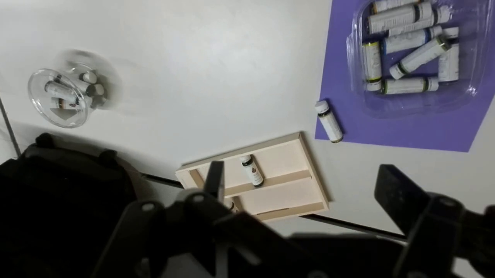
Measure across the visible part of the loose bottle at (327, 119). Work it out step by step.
Actual span ~ 8.2 cm
Opposite edges: (318, 101), (339, 141)
Span in pixels = sqrt((339 - 318)**2 + (141 - 101)**2) = 45 px
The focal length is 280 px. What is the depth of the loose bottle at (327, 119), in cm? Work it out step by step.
Distance = focal length * actual span / span in pixels = 280 * 8.2 / 45 = 51.0 cm
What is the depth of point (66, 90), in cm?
53.3
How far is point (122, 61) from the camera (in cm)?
53.8
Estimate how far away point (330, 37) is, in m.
0.444
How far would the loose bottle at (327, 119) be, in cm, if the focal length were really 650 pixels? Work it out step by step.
Distance = focal length * actual span / span in pixels = 650 * 8.2 / 45 = 118.4 cm
